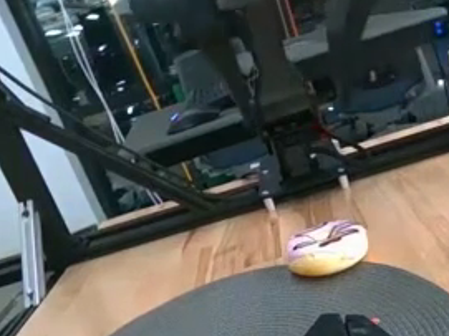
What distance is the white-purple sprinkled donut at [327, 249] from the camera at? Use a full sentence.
The white-purple sprinkled donut at [327, 249] sits 49.4cm from the camera.
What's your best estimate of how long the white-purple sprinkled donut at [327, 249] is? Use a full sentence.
Physically, the white-purple sprinkled donut at [327, 249] is about 7.9cm in length.
